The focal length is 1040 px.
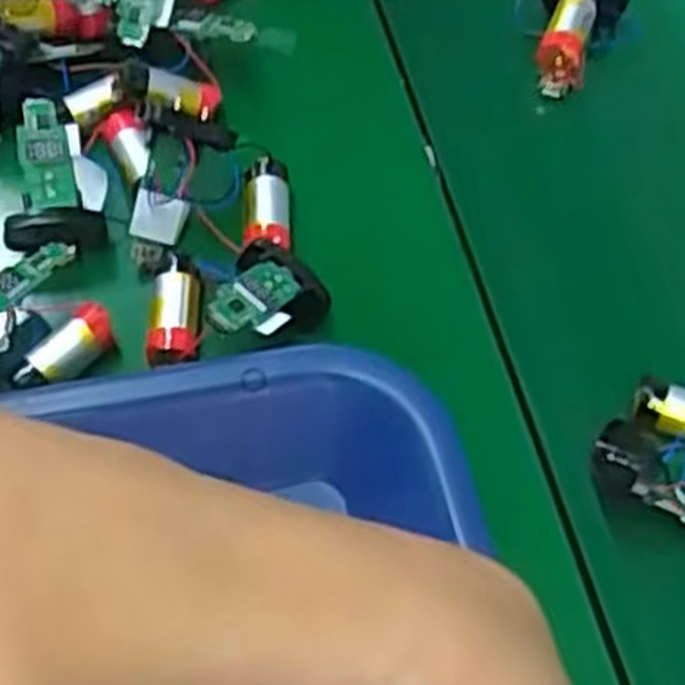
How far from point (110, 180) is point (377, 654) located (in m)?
0.269

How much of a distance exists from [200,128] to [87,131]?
4.9 centimetres

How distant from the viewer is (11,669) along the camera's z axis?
0.094 meters

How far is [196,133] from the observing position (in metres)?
0.339

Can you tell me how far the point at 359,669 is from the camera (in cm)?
10.5

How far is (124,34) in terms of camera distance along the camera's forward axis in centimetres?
37.9

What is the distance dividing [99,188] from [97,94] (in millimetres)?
46

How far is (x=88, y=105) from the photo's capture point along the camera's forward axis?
1.214 feet

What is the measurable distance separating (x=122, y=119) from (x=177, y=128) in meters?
0.040

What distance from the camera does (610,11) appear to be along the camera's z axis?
1.390ft

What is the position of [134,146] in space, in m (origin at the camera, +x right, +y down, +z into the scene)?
(-0.072, -0.068, 0.365)

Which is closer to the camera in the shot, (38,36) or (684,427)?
(684,427)

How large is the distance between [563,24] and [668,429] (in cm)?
16.5

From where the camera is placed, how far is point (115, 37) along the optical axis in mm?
381

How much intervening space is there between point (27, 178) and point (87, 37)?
0.075 m

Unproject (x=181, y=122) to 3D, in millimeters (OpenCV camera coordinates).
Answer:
(-51, -69, 332)

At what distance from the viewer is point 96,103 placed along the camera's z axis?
1.218 ft

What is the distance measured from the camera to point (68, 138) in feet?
1.149

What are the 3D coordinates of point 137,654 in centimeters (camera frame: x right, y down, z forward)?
(-2.0, 3.1, 10.1)
